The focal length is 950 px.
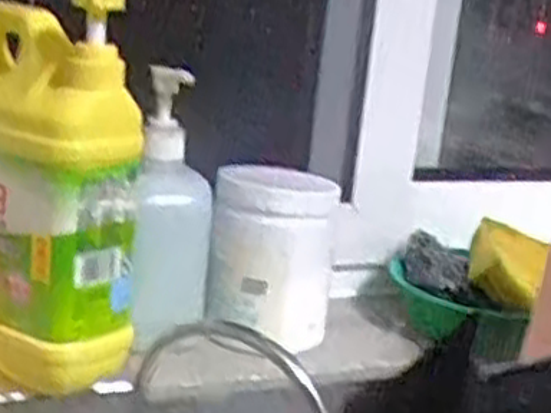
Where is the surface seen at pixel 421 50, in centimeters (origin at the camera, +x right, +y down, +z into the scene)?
(11.9, -12.7, 77.9)

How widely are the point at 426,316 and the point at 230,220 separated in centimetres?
18.2

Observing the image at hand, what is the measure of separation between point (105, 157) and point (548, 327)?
0.29 metres

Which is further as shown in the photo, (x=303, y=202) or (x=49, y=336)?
(x=303, y=202)

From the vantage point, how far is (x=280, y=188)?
25.88 inches

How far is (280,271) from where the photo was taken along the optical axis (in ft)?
2.18

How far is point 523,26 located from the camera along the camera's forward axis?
65.62 inches

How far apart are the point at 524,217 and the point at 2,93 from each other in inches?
21.14

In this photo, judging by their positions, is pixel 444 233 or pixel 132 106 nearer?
pixel 132 106

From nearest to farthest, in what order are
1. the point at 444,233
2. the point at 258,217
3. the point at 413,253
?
the point at 258,217, the point at 413,253, the point at 444,233

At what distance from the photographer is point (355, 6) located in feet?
2.42

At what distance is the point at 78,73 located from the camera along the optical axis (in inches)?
21.18

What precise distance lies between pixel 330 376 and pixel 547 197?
1.003 ft

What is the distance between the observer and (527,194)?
86.7cm

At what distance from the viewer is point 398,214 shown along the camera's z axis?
938 mm

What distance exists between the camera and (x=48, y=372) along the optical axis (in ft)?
1.84

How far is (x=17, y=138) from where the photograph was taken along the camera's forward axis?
53.5 cm

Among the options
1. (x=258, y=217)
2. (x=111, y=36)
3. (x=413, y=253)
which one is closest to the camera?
(x=111, y=36)

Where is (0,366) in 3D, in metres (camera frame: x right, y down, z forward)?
(-0.172, 0.100, 0.595)

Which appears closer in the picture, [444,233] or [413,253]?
[413,253]

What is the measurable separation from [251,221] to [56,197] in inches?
6.24

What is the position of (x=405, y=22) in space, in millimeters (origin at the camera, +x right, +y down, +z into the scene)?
(105, -149, 771)
